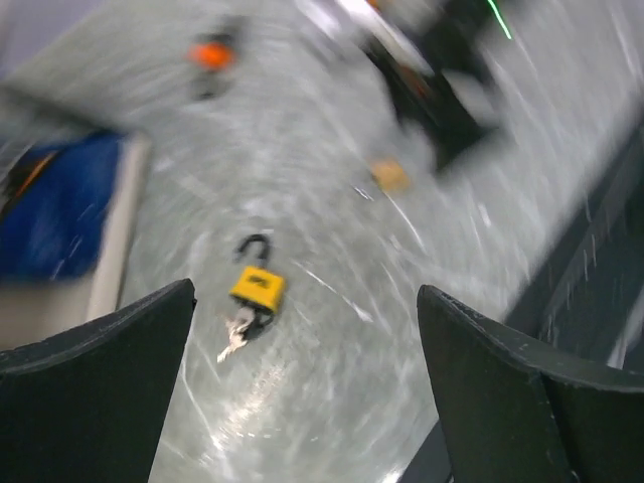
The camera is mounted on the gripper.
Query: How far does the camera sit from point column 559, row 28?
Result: 0.534 m.
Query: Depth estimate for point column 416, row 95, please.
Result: 0.267 m.
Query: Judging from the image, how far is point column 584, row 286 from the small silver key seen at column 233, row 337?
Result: 0.367 m.
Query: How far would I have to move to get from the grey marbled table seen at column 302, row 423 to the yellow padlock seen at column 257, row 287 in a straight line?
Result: 0.136 m.
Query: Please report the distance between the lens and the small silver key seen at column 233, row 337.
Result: 0.402 m.
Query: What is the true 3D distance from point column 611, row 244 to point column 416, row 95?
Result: 0.311 m.
